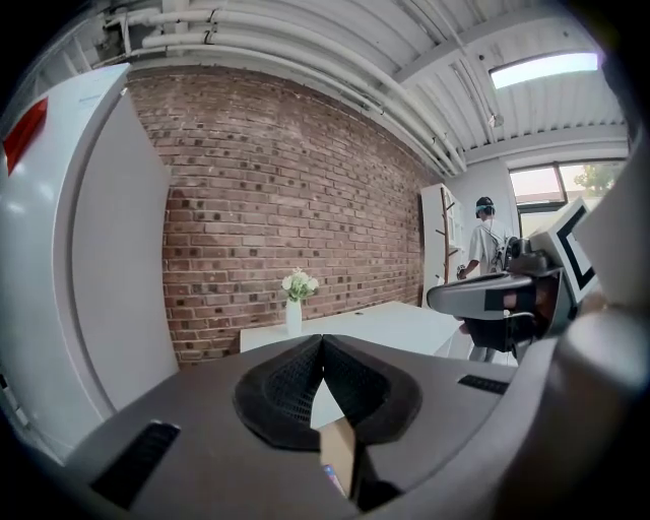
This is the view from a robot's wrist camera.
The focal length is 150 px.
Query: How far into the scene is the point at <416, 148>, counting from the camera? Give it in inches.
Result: approx. 64 inches
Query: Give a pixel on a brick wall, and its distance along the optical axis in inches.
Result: <265, 204>, 30 inches
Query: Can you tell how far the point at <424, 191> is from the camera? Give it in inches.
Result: approx. 59 inches
